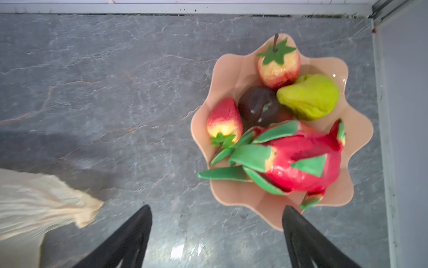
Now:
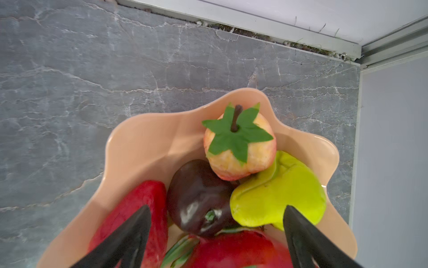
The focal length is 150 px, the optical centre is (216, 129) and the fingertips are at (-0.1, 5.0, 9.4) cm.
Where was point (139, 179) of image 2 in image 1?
[223, 98]
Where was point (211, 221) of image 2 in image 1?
[266, 111]
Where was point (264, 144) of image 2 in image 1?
[292, 54]
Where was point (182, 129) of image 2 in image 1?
[242, 70]
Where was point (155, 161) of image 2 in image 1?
[229, 89]
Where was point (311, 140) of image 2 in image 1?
[326, 62]
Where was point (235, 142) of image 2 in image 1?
[276, 56]
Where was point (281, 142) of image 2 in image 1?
[306, 70]
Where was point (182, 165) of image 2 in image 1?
[243, 92]
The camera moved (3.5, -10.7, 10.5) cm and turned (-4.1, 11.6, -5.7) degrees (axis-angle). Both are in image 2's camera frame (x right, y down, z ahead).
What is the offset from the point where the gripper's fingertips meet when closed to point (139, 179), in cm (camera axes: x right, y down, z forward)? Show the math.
In image 1: (223, 98)
Lens distortion: small
Without the rotation = (223, 98) rotated by (4.1, -11.6, 5.7) degrees = (196, 86)
Shift in y = 86 - 179 = -93 px
Pixels from centre = 86 - 129 = -43 px
Depth = (focal length × move down - pixels from centre × move ahead) / shift = (150 × (-10.7) - (-43) × 10.5) / (-93) = (-1605 - (-451.5)) / (-93) = -1153.5 / (-93) = 12.4 cm
Right of the camera ≈ -6.3 cm
Down from the camera ≈ 3.8 cm
Offset = (right, down, depth) - fingertips = (-6.3, 3.8, 12.4) - (-0.1, 5.0, 9.4) = (-6.2, -1.2, 3.0) cm
Between the fingers? no
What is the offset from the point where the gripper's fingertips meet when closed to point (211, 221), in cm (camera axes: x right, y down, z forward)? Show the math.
In image 1: (266, 111)
Lens distortion: small
Without the rotation = (266, 111) rotated by (4.1, -11.6, 5.7) degrees = (236, 104)
Shift in y = 104 - 221 = -117 px
Pixels from centre = 104 - 129 = -25 px
Depth = (focal length × move down - pixels from centre × move ahead) / shift = (150 × (-10.7) - (-25) × 10.5) / (-117) = (-1605 - (-262.5)) / (-117) = -1342.5 / (-117) = 11.5 cm
Right of the camera ≈ -0.4 cm
Down from the camera ≈ 6.6 cm
Offset = (right, down, depth) - fingertips = (-0.4, 6.6, 11.5) - (-0.1, 5.0, 9.4) = (-0.3, 1.6, 2.1) cm
Between the fingers? no
